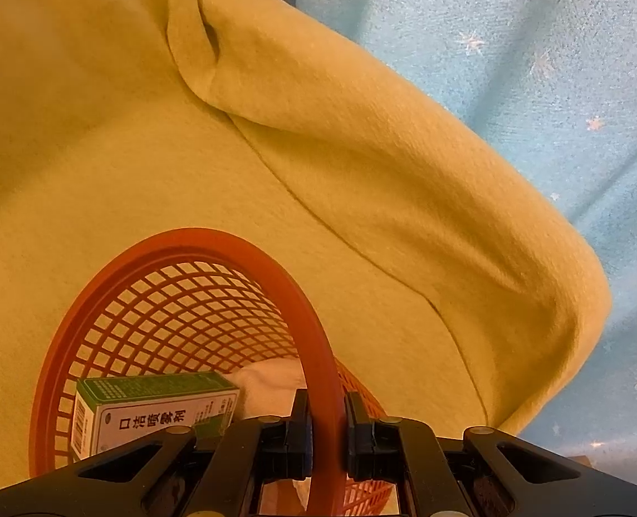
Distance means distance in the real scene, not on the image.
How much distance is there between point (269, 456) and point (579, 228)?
19.27 inches

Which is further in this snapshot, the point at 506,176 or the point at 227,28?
the point at 227,28

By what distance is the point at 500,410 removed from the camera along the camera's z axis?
37.3 cm

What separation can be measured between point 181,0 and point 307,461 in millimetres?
466

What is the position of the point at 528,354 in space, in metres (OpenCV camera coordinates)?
(0.189, 0.084, 0.333)

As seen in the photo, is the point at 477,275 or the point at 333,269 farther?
the point at 333,269

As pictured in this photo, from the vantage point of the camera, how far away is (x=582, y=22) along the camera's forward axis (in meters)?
0.249

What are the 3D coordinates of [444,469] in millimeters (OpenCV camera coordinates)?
(23, 39, 67)

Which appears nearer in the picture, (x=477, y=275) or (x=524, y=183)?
(x=524, y=183)

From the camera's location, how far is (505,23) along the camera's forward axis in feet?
1.020

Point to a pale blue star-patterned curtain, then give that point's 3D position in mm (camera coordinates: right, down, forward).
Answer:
(606, 83), at (242, -159, 269)

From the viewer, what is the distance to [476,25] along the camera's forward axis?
333mm

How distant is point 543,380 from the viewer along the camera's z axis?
316 millimetres

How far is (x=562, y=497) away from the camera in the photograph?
52mm

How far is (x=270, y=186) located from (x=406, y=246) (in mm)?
167

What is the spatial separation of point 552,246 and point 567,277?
0.027 meters

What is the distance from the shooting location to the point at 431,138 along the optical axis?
303 mm

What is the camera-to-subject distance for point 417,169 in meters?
0.318

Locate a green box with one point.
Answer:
[150,414]
